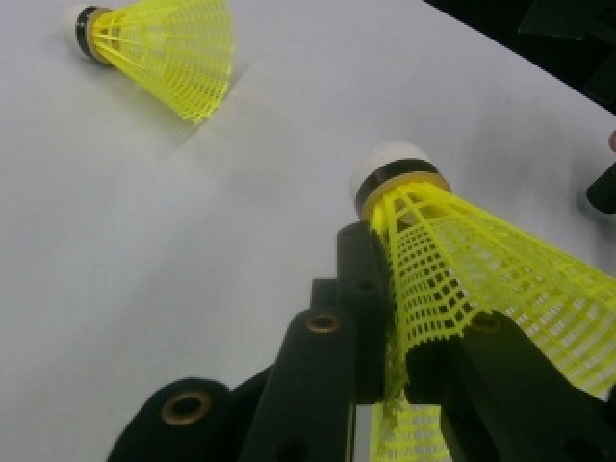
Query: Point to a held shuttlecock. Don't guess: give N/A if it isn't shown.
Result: [468, 280]
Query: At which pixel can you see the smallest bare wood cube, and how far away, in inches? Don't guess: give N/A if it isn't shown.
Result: N/A
